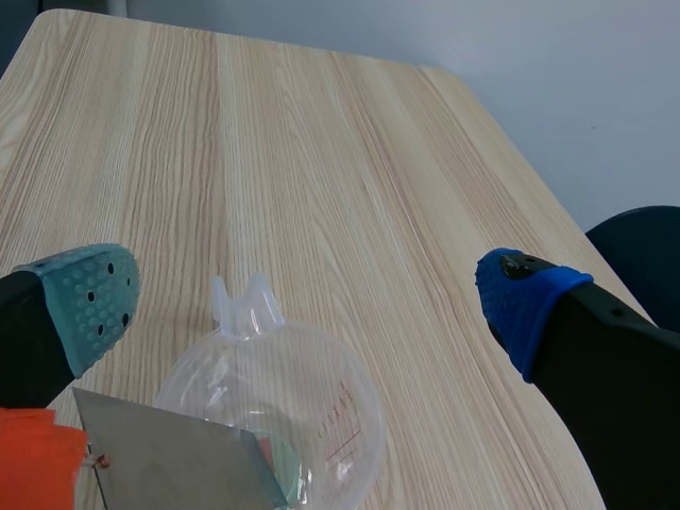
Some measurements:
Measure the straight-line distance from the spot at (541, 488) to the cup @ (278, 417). Approx. 17.4 centimeters.
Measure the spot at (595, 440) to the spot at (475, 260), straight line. Approx. 32.4 centimeters.
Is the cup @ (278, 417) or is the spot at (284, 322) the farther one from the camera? The cup @ (278, 417).
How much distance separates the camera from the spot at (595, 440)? Approx. 7.8 centimeters.
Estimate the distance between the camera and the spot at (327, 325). Approx. 30.6 centimeters.
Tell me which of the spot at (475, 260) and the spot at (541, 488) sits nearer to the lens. The spot at (541, 488).
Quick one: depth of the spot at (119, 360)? Approx. 25.3 centimeters.
